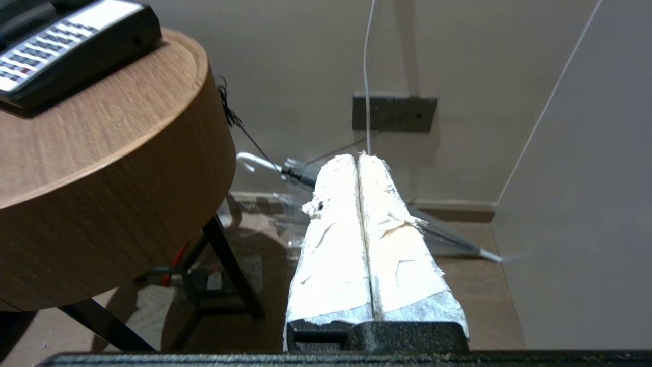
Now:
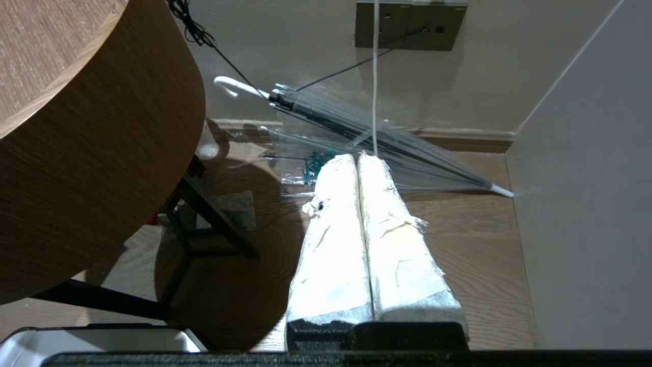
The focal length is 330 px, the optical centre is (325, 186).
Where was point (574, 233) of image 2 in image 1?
[554, 283]
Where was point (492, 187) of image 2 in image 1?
[480, 252]
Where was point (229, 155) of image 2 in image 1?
[241, 225]
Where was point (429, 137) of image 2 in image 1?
[421, 208]
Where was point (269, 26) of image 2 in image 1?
[285, 114]
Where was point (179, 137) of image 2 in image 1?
[218, 179]
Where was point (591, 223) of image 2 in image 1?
[565, 271]
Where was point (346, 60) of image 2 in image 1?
[345, 141]
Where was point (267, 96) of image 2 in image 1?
[280, 169]
